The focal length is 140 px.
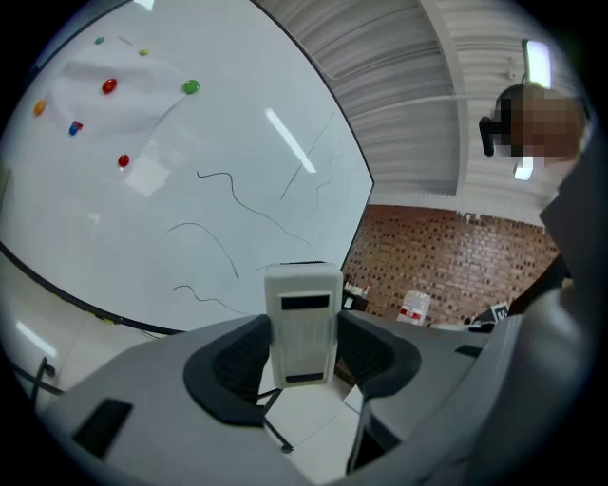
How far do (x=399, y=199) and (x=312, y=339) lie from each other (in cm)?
267.5

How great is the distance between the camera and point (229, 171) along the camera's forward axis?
0.301 metres

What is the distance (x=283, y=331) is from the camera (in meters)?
0.100

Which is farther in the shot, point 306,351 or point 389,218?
point 389,218

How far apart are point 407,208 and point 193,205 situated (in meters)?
2.573

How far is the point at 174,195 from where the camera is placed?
0.230 meters

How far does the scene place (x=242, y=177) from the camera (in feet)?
1.071

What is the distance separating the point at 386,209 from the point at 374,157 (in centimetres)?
89.1

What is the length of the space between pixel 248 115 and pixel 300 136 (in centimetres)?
18.5

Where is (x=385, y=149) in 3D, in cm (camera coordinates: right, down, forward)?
(122.9, -137.2, 178.5)

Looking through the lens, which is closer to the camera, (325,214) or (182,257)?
(182,257)

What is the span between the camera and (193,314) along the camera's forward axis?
0.293 m

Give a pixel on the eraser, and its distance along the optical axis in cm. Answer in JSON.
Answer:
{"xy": [304, 308], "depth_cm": 9.8}

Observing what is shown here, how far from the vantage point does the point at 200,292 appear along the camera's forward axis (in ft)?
0.998

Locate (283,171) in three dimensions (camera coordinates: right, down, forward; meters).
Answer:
(-0.061, -0.207, 0.405)

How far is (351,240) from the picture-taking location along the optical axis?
803 millimetres

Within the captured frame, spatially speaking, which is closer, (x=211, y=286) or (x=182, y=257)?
(x=182, y=257)

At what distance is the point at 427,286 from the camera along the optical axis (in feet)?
4.545
